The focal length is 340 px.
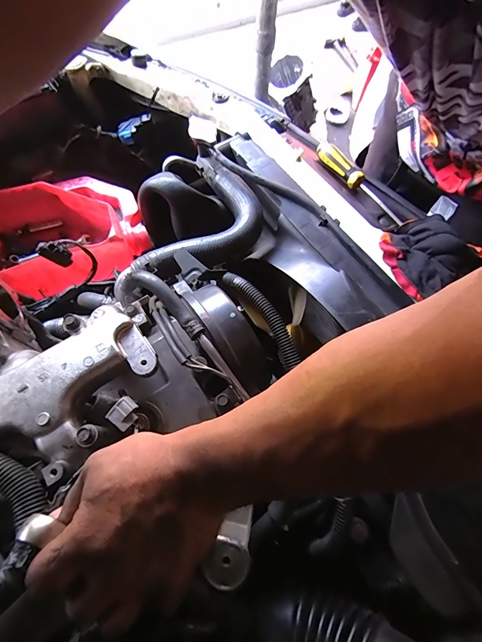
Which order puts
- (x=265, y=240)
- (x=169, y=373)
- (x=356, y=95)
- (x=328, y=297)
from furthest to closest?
(x=356, y=95)
(x=265, y=240)
(x=328, y=297)
(x=169, y=373)

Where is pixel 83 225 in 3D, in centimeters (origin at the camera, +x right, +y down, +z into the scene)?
(-32.0, -19.4, 68.1)

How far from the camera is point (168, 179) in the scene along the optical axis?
1.828 ft

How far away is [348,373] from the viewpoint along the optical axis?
0.177 metres

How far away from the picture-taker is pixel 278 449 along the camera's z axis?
0.632ft

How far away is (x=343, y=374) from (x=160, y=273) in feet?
1.179

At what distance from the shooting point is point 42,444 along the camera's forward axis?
302 mm

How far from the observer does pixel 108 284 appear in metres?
0.553

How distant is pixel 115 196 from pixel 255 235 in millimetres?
318

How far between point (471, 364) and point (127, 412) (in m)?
0.277

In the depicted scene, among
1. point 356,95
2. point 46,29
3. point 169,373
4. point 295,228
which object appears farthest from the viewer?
point 356,95

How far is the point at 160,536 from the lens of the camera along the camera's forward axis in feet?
0.704

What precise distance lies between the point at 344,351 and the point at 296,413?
0.145 feet

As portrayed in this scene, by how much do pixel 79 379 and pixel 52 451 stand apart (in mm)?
67

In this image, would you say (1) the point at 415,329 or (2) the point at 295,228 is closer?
(1) the point at 415,329

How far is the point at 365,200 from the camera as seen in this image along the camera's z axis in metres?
0.581

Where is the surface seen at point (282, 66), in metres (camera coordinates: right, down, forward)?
(0.228, -1.384, 1.825)

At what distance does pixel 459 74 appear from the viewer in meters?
0.251

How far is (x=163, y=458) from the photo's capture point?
0.223 metres

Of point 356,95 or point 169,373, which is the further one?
point 356,95

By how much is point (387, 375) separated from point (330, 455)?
5.3 centimetres

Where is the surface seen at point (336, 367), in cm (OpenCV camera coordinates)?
(5.3, 2.5, 18.5)

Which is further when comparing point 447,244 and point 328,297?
point 447,244
